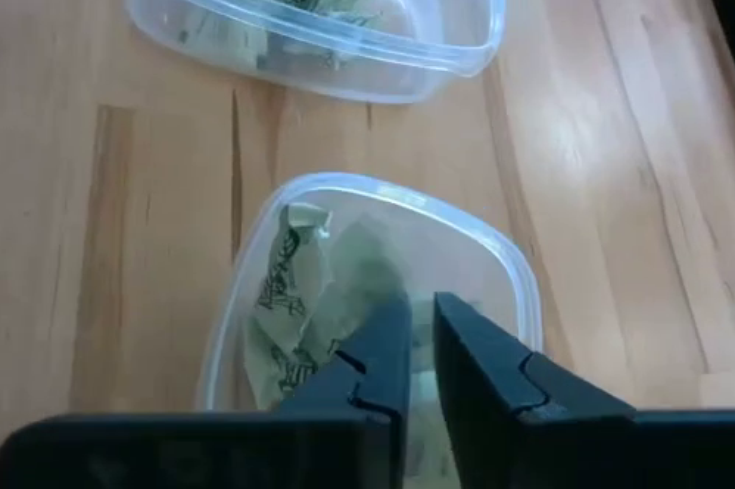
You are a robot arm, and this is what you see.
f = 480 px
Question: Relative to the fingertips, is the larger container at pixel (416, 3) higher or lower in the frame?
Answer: In the frame, the larger container at pixel (416, 3) appears higher than the fingertips.

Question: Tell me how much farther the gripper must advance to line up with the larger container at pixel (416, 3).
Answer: 15.6 centimeters more.

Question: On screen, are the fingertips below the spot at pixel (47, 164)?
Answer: Yes.

